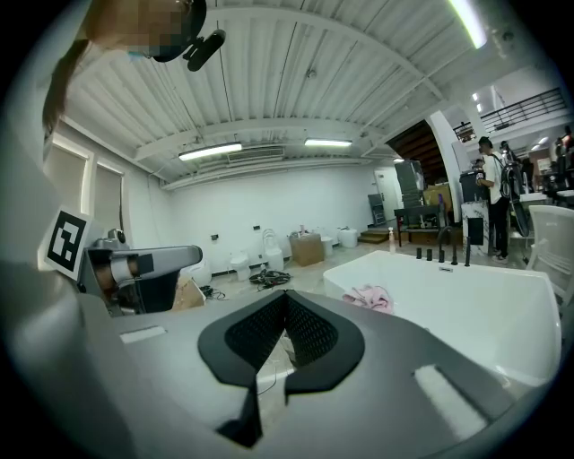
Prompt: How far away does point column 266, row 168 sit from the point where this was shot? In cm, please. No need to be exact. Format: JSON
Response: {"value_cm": 322}

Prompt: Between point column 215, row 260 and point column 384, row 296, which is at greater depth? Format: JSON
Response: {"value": "point column 215, row 260"}

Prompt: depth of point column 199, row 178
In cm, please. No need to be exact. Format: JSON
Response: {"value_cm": 276}

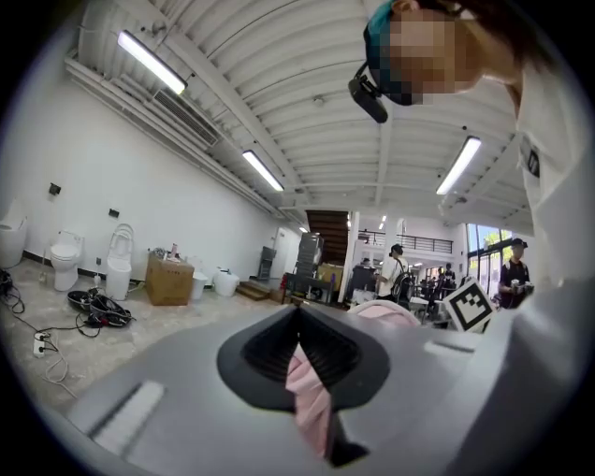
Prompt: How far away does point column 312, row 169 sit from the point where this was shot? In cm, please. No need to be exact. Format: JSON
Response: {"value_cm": 256}

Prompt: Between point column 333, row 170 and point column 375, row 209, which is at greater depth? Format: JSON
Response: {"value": "point column 375, row 209"}

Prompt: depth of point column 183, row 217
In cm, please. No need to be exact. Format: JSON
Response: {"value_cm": 228}

